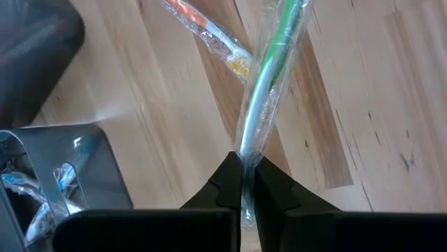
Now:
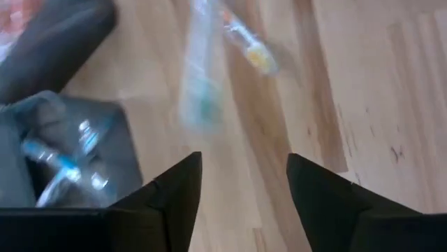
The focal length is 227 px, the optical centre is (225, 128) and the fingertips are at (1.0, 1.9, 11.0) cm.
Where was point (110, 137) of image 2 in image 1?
[91, 164]
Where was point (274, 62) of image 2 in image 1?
[258, 67]
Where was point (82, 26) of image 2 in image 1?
[45, 46]
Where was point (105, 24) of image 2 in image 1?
[71, 40]
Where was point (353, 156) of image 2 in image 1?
[357, 167]
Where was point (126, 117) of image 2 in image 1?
[107, 139]
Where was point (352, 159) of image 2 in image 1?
[357, 171]
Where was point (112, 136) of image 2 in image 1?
[94, 162]
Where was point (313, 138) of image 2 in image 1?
[312, 150]
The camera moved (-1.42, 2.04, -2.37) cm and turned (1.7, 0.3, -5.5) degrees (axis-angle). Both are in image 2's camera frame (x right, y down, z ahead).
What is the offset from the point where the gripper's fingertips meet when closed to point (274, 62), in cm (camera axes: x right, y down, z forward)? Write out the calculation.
Same point in image 1: (258, 67)
Lens distortion: small
Corrected for the turn = (258, 67) rotated by (-1.7, -0.3, 5.5) degrees = (262, 78)
Disparity in y = 78 − 62 = 16 px
Pixels from centre = 78 − 128 = -50 px
Depth = (focal length × move down − pixels from centre × move ahead) ÷ disparity = (227 × 2.04 − (-50) × (-2.37)) ÷ 16 = (463.08 − 118.5) ÷ 16 = 344.58 ÷ 16 = 21.5 cm
Right of the camera = (x − centre x) × depth ÷ focal length = (274 − 225) × 21.5 ÷ 227 = 4.6 cm
Down from the camera = (y − centre y) × depth ÷ focal length = (62 − 128) × 21.5 ÷ 227 = -6.3 cm
Offset = (right, down, depth) − fingertips = (4.6, -6.3, 21.5) − (1.0, 1.9, 11.0) = (3.6, -8.2, 10.5) cm
Between the fingers? no
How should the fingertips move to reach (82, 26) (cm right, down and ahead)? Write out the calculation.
Same point in image 1: (45, 46)
Lens distortion: small
Corrected for the turn = (45, 46) rotated by (-1.7, -0.3, 5.5) degrees = (53, 36)
Disparity in x = 53 − 82 = -29 px
Pixels from centre = 53 − 225 = -172 px
Depth = (focal length × move right − pixels from centre × move ahead) ÷ disparity = (227 × (-1.42) − (-172) × (-2.37)) ÷ (-29) = (-322.34 − 407.64) ÷ (-29) = -729.98 ÷ (-29) = 25.2 cm
Right of the camera = (x − centre x) × depth ÷ focal length = (82 − 225) × 25.2 ÷ 227 = -15.9 cm
Down from the camera = (y − centre y) × depth ÷ focal length = (26 − 128) × 25.2 ÷ 227 = -11.3 cm
Offset = (right, down, depth) − fingertips = (-15.9, -11.3, 25.2) − (1.0, 1.9, 11.0) = (-16.9, -13.2, 14.2) cm
Between the fingers? no
